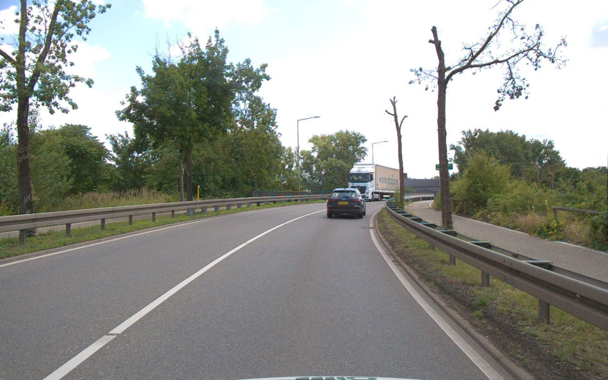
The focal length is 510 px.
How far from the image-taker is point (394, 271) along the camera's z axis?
962cm

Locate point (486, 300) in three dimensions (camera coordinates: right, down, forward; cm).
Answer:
(216, 132, 620)

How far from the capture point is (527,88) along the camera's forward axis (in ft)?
40.7

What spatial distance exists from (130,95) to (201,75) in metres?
3.32

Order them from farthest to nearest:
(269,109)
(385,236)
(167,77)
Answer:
1. (269,109)
2. (167,77)
3. (385,236)

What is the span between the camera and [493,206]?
20.0 metres

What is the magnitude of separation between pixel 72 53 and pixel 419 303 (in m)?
11.6

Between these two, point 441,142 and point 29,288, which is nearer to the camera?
point 29,288

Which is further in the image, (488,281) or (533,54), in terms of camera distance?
(533,54)

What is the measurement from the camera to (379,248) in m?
13.2

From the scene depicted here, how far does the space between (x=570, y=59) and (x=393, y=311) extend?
8.42m

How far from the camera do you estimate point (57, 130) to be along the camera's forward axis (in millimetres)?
32651

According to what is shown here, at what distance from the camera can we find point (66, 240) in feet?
42.2

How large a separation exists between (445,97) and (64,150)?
70.9 feet

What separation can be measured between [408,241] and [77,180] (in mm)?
25402

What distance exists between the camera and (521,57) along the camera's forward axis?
39.6 feet

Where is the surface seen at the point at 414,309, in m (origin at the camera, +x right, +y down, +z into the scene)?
(1.37, 1.52, 6.65)

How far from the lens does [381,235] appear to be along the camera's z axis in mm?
16102

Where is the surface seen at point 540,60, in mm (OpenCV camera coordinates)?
(5588, -2912, 12364)

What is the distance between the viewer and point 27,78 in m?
11.6

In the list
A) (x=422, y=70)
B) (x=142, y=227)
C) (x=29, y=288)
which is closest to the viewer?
(x=29, y=288)

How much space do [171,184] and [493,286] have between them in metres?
31.9
